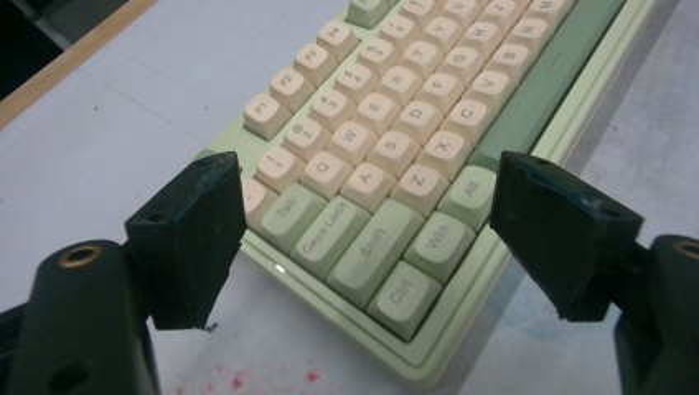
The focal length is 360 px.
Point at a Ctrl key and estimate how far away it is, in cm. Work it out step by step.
Pixel: (409, 292)
Endpoints: (387, 327), (422, 273)
Size in pixels = sqrt((422 - 387)^2 + (327 - 273)^2) = 64 px
Physical size: about 2.1 cm
Distance from the camera = focal length * physical size / size in pixels = 360 * 2.1 / 64 = 11.8 cm
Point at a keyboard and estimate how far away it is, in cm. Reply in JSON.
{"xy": [431, 84], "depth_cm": 16.1}
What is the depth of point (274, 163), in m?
0.155
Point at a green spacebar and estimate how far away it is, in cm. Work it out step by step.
Pixel: (518, 127)
Endpoints: (530, 71), (564, 94)
Size in pixels = sqrt((564 - 530)^2 + (94 - 71)^2) = 41 px
Physical size: about 1.7 cm
Distance from the camera = focal length * physical size / size in pixels = 360 * 1.7 / 41 = 14.9 cm
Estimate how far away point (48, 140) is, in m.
0.270
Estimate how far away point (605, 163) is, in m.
0.154
